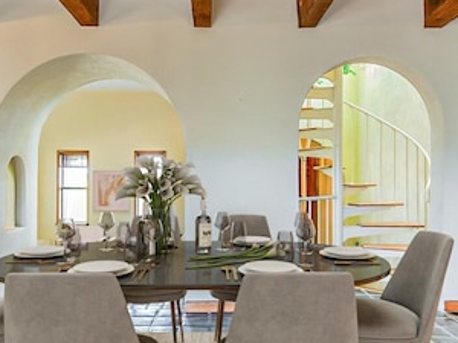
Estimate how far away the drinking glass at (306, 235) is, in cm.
232.9
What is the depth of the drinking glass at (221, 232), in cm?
251.0
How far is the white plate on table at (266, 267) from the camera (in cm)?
192.8
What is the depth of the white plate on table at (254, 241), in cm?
260.9
